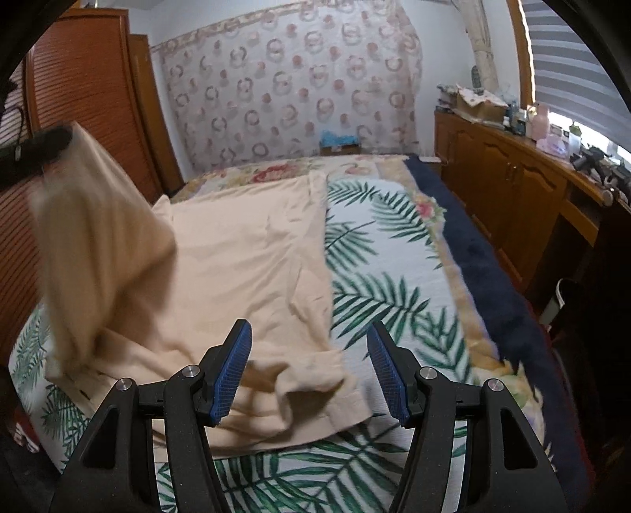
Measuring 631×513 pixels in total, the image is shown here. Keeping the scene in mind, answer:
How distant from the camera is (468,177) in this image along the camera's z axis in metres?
1.344

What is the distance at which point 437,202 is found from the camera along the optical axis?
81.7 centimetres

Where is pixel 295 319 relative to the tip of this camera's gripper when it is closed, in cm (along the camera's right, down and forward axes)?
(-1.0, 0.3, 3.4)

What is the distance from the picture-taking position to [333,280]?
20.8 cm

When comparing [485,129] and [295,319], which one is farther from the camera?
[485,129]

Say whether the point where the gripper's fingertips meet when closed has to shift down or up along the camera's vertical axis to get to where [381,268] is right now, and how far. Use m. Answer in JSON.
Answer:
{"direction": "up", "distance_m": 0.031}

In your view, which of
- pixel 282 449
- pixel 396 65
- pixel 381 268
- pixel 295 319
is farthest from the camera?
pixel 396 65

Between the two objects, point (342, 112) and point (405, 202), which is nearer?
point (405, 202)

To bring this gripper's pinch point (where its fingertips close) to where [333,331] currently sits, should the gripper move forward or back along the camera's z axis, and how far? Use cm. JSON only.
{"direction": "forward", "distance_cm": 3.9}

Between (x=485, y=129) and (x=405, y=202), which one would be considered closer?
(x=405, y=202)

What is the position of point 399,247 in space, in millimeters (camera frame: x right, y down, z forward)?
(88, -14, 225)

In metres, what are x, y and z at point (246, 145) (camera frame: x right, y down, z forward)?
(-0.571, -1.055, 1.985)

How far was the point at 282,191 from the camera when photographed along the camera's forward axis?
0.338 meters

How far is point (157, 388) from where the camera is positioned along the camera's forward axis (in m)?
0.064

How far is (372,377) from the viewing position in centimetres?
13.7

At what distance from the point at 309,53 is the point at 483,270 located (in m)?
1.991

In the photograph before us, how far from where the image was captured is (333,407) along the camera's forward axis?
0.118m

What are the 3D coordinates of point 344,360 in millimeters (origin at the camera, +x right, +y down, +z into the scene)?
(23, 65, 149)

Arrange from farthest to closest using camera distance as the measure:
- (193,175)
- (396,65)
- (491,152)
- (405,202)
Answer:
1. (193,175)
2. (396,65)
3. (491,152)
4. (405,202)

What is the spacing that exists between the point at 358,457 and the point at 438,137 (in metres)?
2.295

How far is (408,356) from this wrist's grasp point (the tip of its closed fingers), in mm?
59

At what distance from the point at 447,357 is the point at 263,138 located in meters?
2.200

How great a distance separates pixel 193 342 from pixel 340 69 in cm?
213.1

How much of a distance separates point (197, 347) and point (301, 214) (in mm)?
175

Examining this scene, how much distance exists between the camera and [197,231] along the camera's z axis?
303 mm

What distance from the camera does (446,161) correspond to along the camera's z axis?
1.664 metres

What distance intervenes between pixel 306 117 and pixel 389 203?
1.905 m
